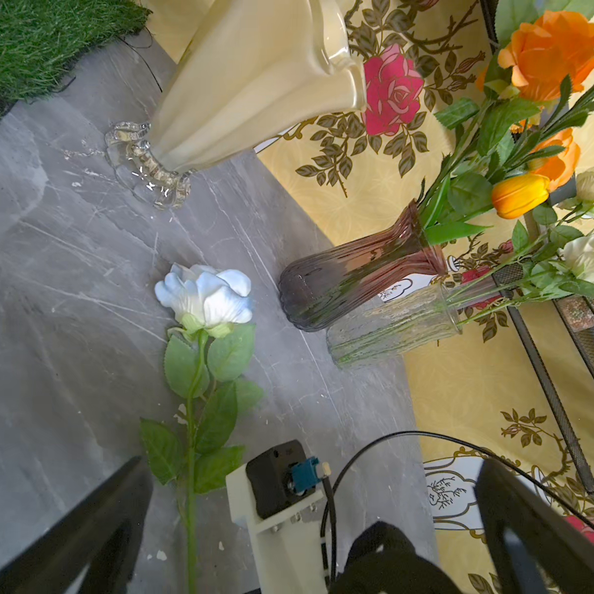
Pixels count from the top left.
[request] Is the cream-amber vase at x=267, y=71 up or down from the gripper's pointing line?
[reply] It's up.
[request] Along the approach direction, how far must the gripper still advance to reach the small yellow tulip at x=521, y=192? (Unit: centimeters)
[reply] 23.8 centimeters more.
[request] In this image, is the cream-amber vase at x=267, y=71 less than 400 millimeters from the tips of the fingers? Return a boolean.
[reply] True
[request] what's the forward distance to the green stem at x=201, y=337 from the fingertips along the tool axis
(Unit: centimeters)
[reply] 19.6 centimeters ahead.
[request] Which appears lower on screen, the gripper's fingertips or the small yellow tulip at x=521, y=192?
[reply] In the photo, the gripper's fingertips appear lower than the small yellow tulip at x=521, y=192.
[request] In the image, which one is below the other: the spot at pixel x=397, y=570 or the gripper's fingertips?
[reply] In the image, the spot at pixel x=397, y=570 is below the gripper's fingertips.
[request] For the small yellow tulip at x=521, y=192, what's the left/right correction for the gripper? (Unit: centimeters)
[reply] My estimate is 19.1 centimeters to the right.
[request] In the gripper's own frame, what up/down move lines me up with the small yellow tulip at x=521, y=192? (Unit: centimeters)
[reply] It's 2.6 centimeters up.
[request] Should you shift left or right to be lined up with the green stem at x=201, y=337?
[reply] left
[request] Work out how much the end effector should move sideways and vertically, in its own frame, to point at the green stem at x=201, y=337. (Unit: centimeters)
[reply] You'd move 10.0 centimeters to the left and 9.1 centimeters down.
